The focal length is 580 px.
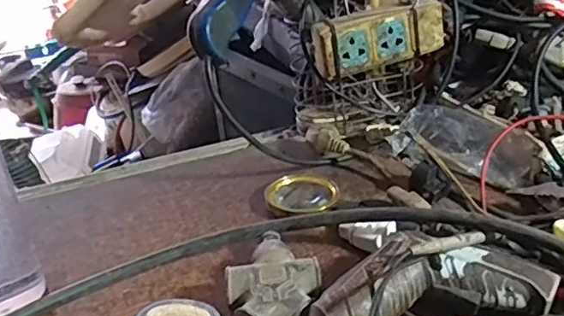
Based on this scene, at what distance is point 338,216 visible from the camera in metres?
0.459

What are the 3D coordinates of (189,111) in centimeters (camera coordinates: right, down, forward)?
(-29.8, -15.1, 188.9)

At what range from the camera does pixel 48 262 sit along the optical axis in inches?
19.22

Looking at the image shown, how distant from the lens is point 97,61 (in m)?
2.189

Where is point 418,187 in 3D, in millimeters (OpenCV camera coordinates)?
(126, 27, 524)

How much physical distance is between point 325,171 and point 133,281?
220 mm

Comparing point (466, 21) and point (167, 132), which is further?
point (167, 132)

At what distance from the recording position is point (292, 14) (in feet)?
1.954

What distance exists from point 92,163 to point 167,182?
4.868 feet

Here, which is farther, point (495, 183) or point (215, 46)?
point (495, 183)

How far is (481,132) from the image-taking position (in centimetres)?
56.4

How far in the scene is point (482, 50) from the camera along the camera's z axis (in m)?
0.644

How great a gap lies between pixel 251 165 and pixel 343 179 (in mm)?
100

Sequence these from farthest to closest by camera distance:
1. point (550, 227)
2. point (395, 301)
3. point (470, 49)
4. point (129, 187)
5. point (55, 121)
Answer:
point (55, 121), point (470, 49), point (129, 187), point (550, 227), point (395, 301)

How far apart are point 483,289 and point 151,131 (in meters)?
1.621

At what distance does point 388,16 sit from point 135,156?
145.5 centimetres

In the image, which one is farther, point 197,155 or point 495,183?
point 197,155

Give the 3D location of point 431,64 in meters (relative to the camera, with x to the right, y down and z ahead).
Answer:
(0.179, -0.112, 0.681)

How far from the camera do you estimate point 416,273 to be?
1.299 feet

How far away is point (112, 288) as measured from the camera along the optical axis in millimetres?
455

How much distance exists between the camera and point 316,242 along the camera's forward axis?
488 mm

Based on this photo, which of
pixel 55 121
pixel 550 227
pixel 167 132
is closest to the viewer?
pixel 550 227

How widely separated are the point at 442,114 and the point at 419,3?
114 millimetres
